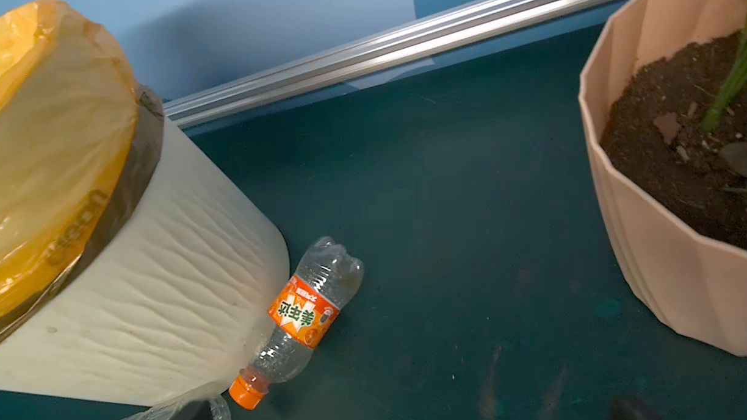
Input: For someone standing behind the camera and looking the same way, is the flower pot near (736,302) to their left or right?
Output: right
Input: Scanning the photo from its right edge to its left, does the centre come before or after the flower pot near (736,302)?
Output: after
